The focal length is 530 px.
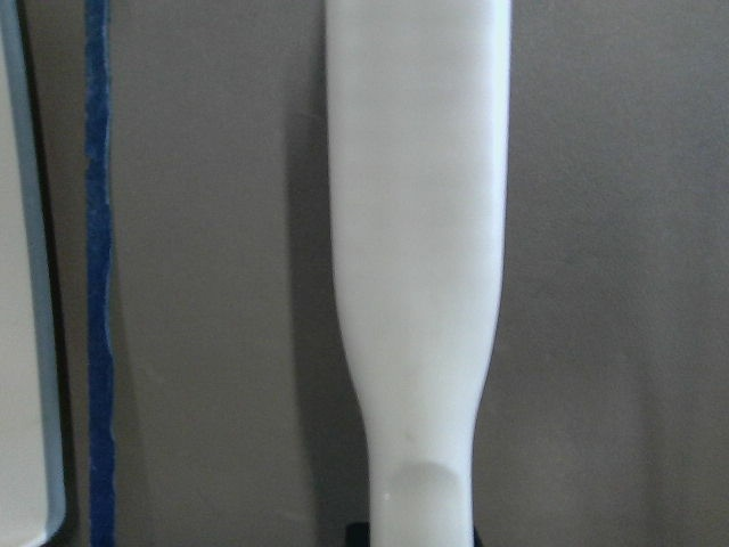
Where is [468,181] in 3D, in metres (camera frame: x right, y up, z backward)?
(0.024, 0.021, -0.124)

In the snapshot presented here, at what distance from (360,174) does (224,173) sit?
84 millimetres

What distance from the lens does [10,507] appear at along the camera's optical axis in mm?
200

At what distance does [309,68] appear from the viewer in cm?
18.9

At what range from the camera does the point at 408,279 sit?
0.12 m

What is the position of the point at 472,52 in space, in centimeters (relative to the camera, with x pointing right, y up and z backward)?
(2.5, 5.2, -12.4)

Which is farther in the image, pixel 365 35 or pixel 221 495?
pixel 221 495

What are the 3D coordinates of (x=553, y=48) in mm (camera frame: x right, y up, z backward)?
(65, 78, -184)

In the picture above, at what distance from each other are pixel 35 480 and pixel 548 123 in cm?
23.1

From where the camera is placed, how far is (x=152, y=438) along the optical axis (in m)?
0.20

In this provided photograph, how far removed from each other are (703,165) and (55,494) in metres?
0.27

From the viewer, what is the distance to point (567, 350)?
18.7 centimetres

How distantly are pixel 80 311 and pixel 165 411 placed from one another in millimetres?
49

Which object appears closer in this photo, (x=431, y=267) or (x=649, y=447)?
(x=431, y=267)

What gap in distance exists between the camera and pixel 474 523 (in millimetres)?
191

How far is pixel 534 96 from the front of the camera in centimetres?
18.5

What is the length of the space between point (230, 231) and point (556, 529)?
15.9cm

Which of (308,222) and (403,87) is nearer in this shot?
(403,87)

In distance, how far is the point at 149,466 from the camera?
197mm

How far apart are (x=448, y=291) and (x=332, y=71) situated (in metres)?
0.06

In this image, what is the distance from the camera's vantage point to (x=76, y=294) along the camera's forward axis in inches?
7.75
